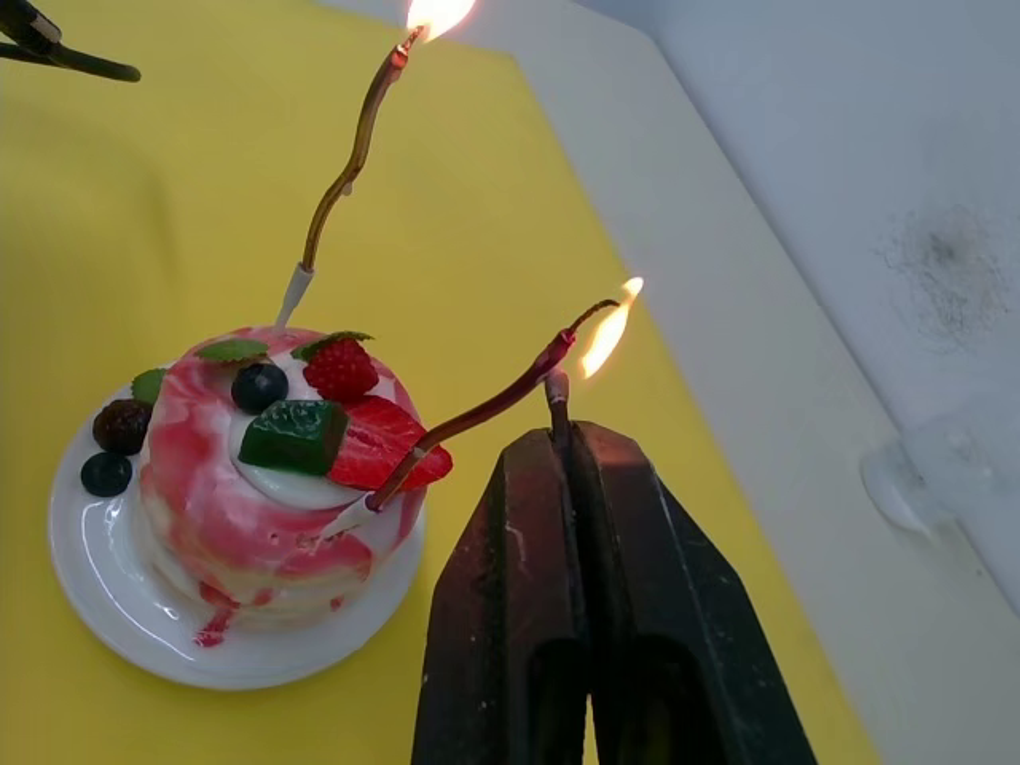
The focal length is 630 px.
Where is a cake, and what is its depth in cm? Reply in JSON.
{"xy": [271, 429], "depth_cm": 15.7}
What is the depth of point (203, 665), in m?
0.187
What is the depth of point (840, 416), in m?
0.498
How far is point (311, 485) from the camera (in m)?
0.162
